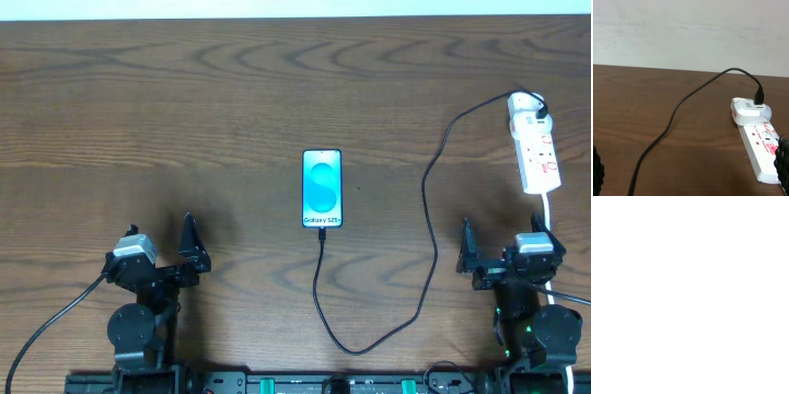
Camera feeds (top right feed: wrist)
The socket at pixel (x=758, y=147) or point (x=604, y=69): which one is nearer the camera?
The socket at pixel (x=758, y=147)
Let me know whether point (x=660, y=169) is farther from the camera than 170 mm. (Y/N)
Y
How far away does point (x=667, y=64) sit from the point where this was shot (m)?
0.611 m
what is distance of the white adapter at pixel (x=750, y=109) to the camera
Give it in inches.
13.2 in
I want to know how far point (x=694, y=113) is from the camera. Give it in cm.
40.8 cm
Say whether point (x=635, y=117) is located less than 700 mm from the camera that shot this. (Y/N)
Y
